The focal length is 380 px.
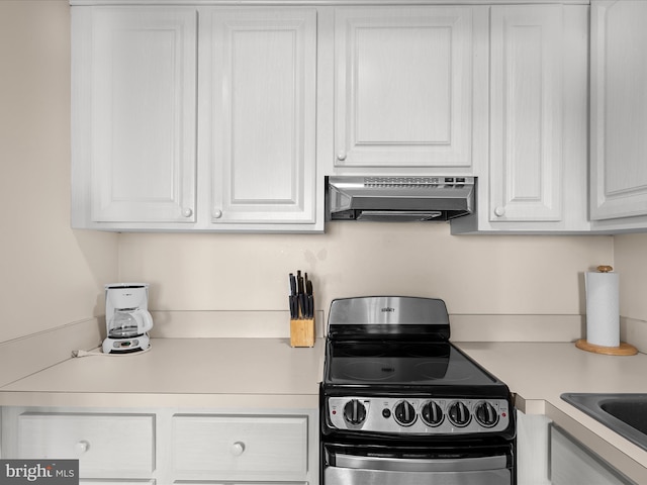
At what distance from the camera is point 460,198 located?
150 cm

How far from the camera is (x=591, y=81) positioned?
1517mm

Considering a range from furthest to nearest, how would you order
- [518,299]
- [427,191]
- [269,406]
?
[518,299] → [427,191] → [269,406]

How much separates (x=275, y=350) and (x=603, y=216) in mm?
1423

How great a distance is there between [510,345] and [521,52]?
4.21 ft

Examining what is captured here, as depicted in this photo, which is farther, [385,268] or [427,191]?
[385,268]

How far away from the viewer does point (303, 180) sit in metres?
1.54

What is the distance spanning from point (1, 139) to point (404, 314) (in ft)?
5.40

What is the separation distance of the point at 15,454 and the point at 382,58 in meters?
1.90

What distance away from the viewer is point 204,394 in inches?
45.8

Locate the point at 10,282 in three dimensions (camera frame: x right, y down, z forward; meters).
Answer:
(-1.04, 0.13, 1.26)

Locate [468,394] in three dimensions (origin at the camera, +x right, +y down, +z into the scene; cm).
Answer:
(44, 46, 113)

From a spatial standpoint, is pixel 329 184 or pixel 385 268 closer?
pixel 329 184

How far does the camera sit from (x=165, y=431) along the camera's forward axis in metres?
1.19

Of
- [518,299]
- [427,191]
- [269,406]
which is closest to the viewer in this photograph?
[269,406]

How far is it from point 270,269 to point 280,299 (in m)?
0.16

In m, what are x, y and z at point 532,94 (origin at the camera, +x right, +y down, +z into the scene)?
(0.85, -0.60, 1.53)

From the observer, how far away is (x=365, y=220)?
186cm

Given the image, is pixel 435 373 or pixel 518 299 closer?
pixel 435 373

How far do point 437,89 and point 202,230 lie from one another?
1.13 metres

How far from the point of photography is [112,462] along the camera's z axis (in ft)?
3.84

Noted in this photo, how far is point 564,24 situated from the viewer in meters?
1.53

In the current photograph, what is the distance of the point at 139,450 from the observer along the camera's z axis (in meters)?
1.18
